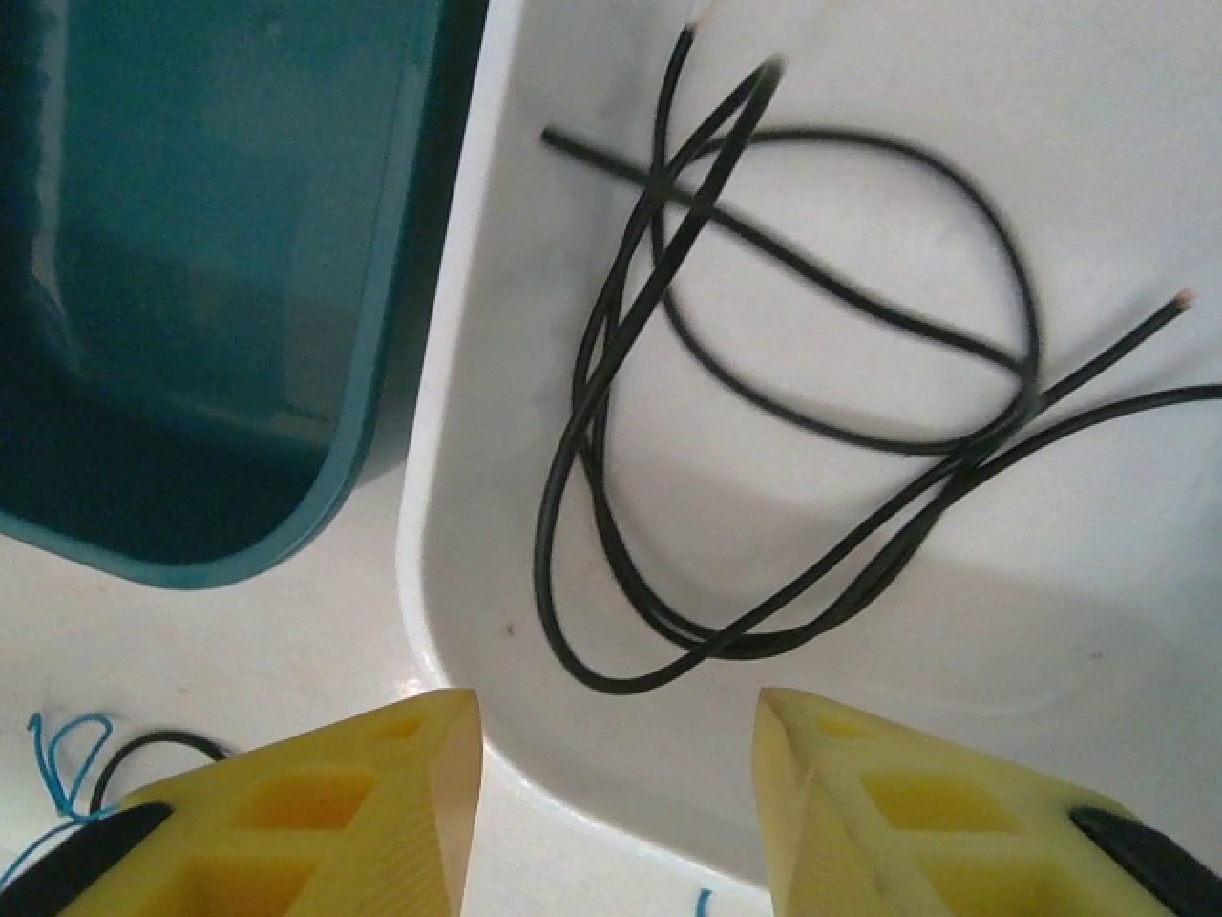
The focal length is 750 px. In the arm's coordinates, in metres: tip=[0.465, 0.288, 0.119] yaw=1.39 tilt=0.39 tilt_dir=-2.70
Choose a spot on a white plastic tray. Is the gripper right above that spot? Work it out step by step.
White plastic tray: at (468, 495)
Spot straight below the gripper: (705, 537)
Offset right in the image ≈ -0.043 m
Offset up in the image ≈ 0.017 m
Image right, in the arm's axes = (cos(yaw), sin(yaw)) = (cos(1.39), sin(1.39)) = (0.180, 0.984)
Image up, in the arm's axes = (-sin(yaw), cos(yaw)) = (-0.984, 0.180)
Move = offset right × image right + offset up × image up = -0.043 × (0.180, 0.984) + 0.017 × (-0.984, 0.180) = (-0.024, -0.039) m
Target = tip + move = (0.465, 0.288) + (-0.024, -0.039) = (0.441, 0.249) m
Distance to move = √((-0.024)² + (-0.039)²) = 0.046 m
Lined up (within 0.02 m)? 0.046 ≥ 0.02, so no
